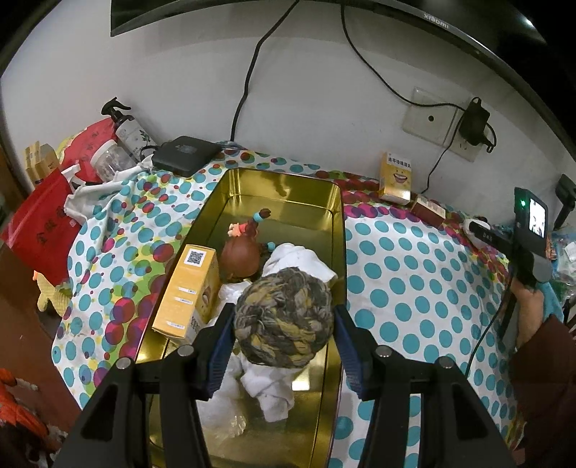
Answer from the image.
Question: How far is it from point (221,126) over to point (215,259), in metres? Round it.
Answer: Best guess: 0.31 metres.

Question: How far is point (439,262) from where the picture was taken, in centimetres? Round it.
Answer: Its depth is about 27 centimetres.

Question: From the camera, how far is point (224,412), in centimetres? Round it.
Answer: Around 12 centimetres.

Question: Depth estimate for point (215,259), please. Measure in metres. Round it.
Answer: Roughly 0.19 metres.

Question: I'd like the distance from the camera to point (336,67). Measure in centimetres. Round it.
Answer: It's roughly 25 centimetres from the lens.

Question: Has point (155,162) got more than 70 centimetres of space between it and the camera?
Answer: Nope

